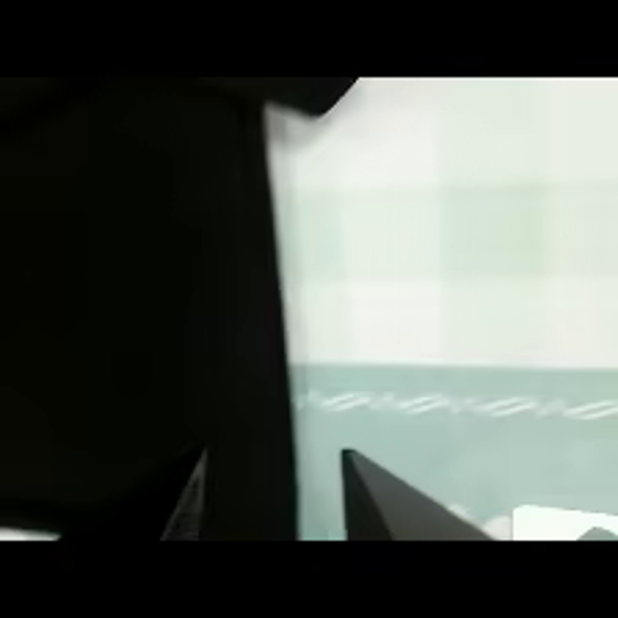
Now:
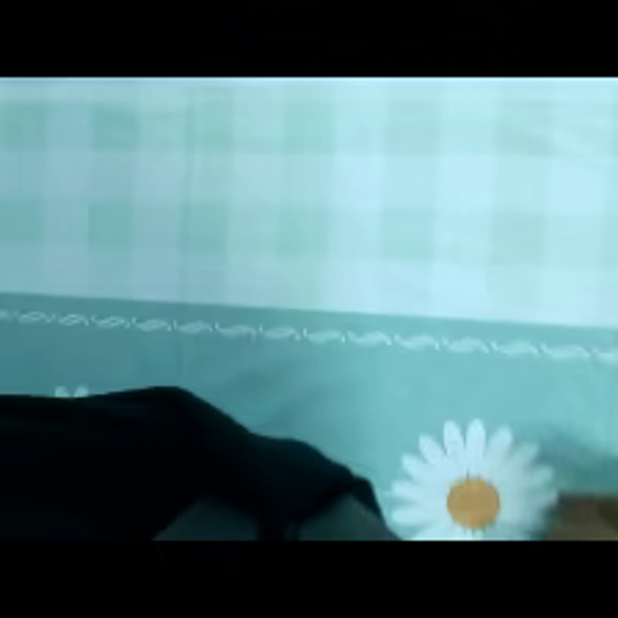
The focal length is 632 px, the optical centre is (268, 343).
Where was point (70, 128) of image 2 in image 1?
out of view
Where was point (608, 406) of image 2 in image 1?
out of view
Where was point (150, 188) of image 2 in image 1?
out of view
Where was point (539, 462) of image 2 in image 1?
out of view
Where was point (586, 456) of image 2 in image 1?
out of view
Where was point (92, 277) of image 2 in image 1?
out of view
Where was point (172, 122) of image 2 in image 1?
out of view
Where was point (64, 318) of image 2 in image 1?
out of view
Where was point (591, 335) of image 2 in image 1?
out of view
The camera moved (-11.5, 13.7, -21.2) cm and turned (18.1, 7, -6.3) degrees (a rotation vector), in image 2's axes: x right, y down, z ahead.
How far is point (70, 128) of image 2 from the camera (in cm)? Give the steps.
Same point in image 1: out of view, so can't triangulate
Estimated depth ~ 53.8 cm
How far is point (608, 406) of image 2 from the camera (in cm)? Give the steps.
Same point in image 1: out of view, so can't triangulate
Estimated depth ~ 47.4 cm
